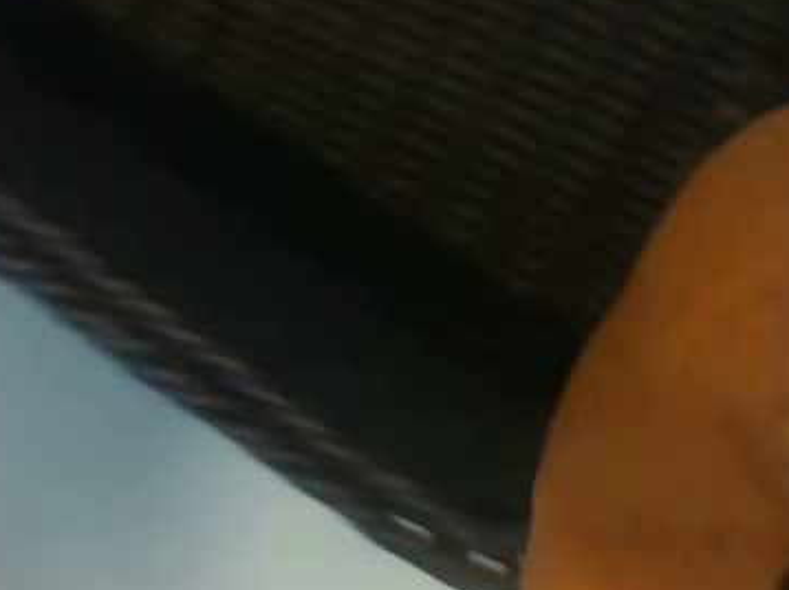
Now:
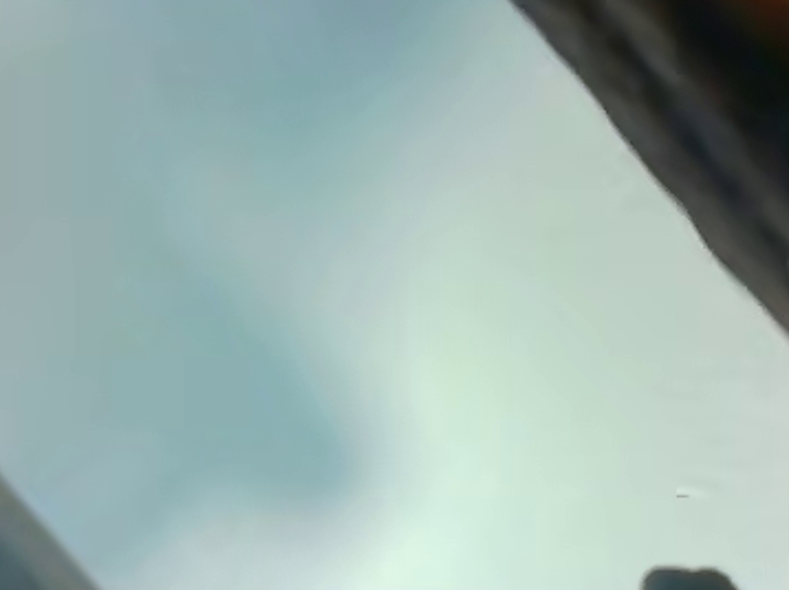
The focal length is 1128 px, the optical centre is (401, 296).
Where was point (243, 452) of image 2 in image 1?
out of view
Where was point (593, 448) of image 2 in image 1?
out of view
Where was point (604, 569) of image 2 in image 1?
out of view
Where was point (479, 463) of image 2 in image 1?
out of view
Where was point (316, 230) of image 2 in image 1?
[149, 515]
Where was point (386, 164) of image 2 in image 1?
[186, 441]
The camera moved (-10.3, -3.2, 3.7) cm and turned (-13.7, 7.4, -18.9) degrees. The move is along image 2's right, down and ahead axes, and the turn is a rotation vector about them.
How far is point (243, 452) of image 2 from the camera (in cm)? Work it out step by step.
In image 1: out of view, so can't triangulate
Depth ≈ 31.0 cm
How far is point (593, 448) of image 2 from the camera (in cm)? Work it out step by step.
In image 1: out of view, so can't triangulate
Depth ≈ 29.5 cm
